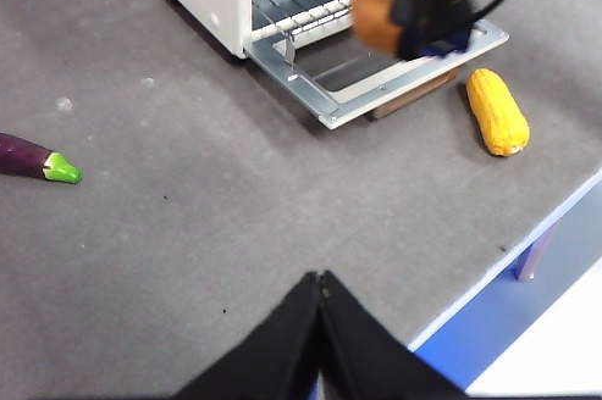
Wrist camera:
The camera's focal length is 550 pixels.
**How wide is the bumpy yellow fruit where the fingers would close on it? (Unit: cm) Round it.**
About 4 centimeters.

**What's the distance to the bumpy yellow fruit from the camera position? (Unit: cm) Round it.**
60 centimeters from the camera.

